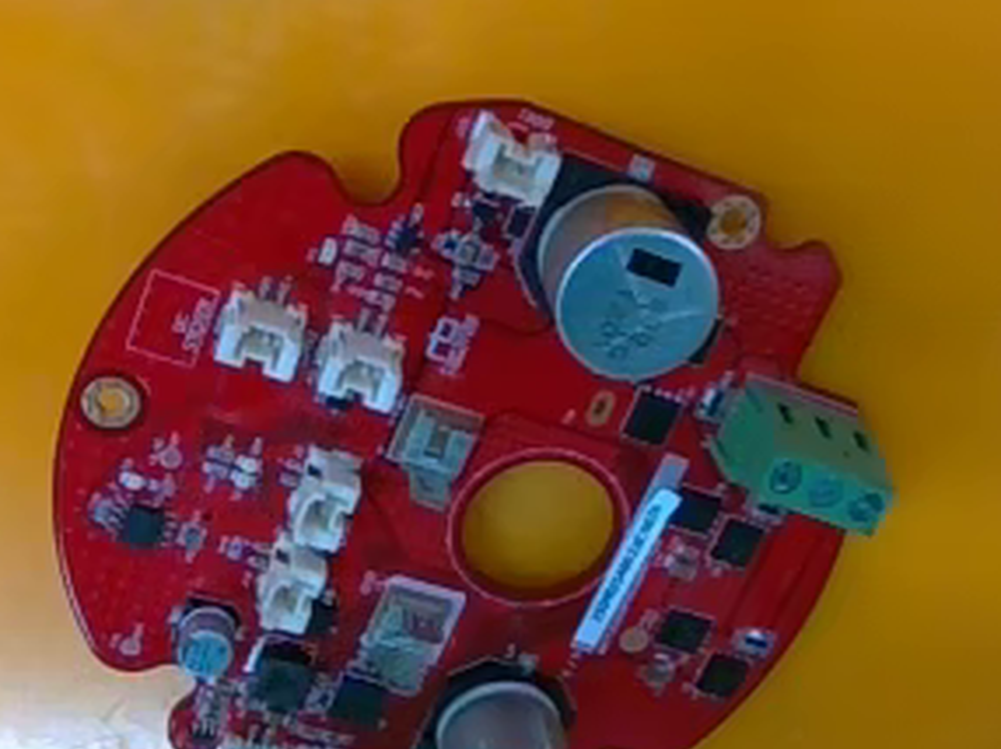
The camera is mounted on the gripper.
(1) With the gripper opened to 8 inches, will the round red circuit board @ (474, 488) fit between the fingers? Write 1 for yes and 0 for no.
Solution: 1
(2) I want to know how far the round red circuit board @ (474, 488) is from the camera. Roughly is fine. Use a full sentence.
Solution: The camera sees the round red circuit board @ (474, 488) at a depth of 16 centimeters.
